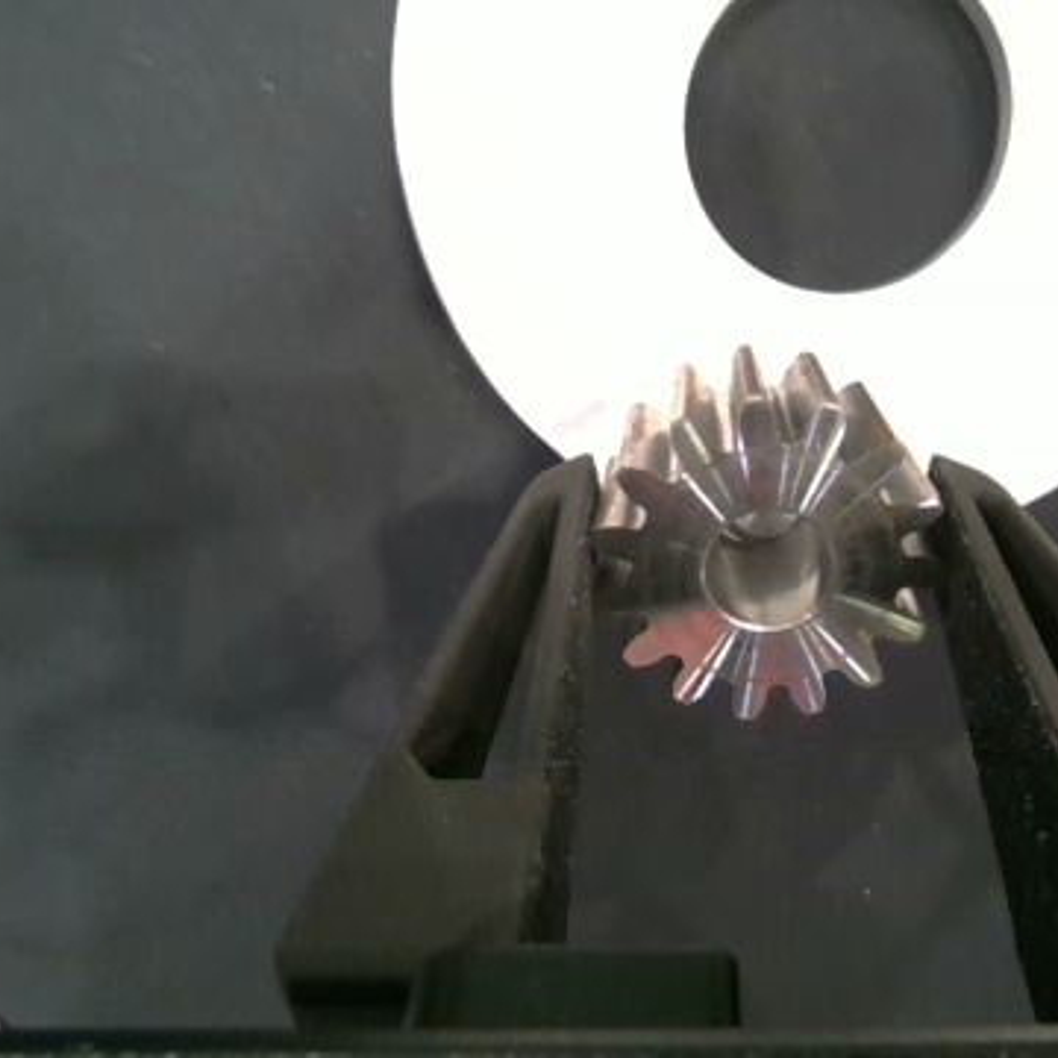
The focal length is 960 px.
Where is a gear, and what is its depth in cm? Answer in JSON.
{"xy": [765, 498], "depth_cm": 11.0}
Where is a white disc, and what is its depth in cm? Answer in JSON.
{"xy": [1021, 351], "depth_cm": 15.3}
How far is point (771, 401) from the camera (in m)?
0.12
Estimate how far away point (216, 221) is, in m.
0.15
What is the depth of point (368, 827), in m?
0.07
